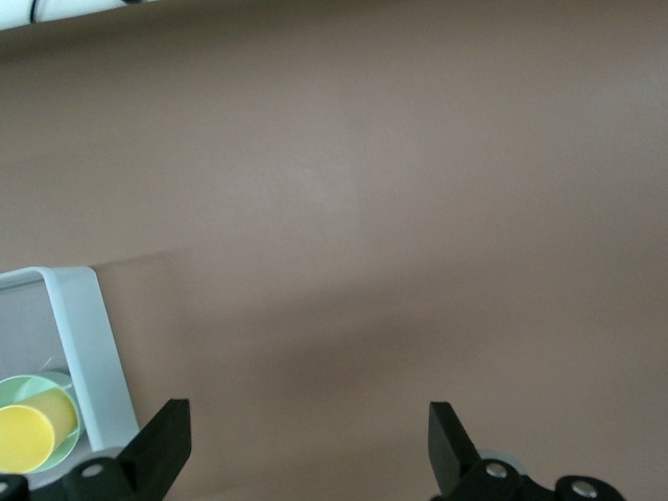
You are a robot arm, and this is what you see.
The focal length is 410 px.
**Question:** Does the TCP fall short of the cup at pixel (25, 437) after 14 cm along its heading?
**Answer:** Yep

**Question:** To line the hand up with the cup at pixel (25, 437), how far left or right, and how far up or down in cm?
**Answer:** Left 31.0 cm and down 14.7 cm

